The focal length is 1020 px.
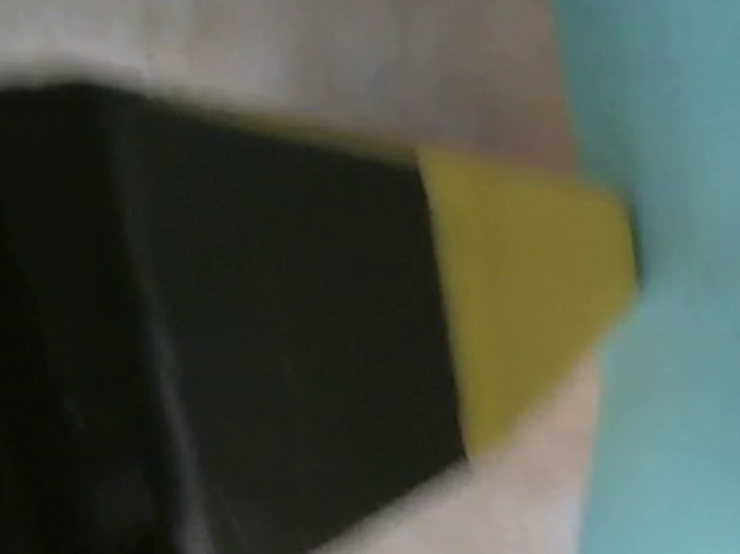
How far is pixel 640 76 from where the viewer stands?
0.438 feet

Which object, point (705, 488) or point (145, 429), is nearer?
point (145, 429)

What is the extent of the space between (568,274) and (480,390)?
0.067 ft

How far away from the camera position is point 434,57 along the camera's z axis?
0.551 ft

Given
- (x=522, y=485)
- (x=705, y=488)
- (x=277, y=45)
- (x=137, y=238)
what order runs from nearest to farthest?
(x=137, y=238)
(x=705, y=488)
(x=522, y=485)
(x=277, y=45)

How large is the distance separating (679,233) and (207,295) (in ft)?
0.22

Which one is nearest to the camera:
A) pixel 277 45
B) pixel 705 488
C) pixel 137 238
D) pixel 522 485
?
pixel 137 238

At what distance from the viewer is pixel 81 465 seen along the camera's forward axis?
4.00 inches

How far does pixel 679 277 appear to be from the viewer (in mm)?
132

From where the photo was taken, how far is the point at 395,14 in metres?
0.17

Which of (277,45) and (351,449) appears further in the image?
(277,45)

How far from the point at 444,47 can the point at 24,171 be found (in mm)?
89

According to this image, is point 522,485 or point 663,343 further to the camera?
point 522,485

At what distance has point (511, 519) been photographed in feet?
0.55

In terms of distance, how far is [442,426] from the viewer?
10.8 centimetres

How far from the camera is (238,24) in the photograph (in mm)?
218

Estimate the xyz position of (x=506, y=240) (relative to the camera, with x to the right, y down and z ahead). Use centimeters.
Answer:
(1.5, -0.4, 11.2)

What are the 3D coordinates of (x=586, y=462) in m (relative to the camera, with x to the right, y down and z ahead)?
(0.033, 0.028, 0.151)

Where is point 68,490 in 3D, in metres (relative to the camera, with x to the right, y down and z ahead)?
(-0.028, 0.020, 0.102)

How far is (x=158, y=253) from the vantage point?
0.09 metres

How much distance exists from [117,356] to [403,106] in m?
0.09
